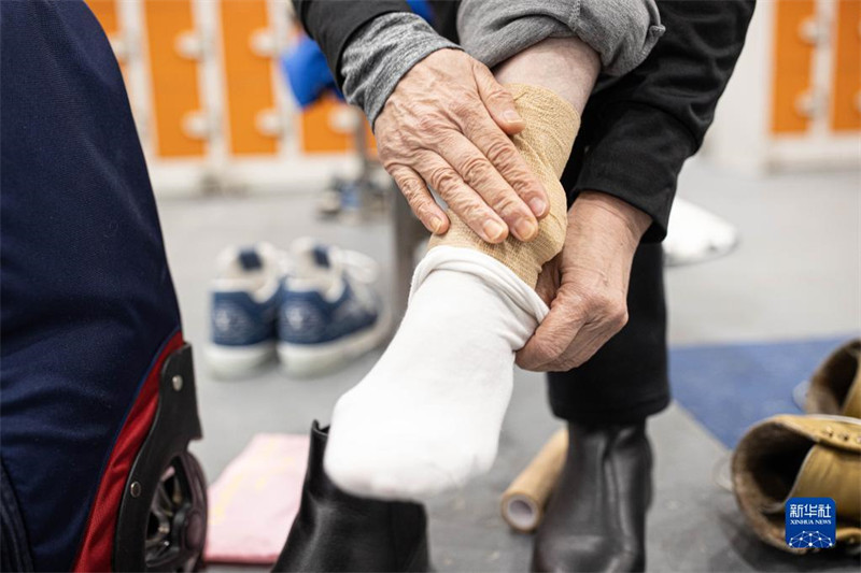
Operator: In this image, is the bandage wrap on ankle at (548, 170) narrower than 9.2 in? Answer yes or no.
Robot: yes
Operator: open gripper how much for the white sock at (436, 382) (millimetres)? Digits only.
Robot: 96
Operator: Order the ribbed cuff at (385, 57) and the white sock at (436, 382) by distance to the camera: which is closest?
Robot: white sock
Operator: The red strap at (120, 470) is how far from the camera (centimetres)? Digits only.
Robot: 102.4
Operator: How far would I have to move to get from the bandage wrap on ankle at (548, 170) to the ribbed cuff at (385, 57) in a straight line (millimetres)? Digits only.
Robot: 173
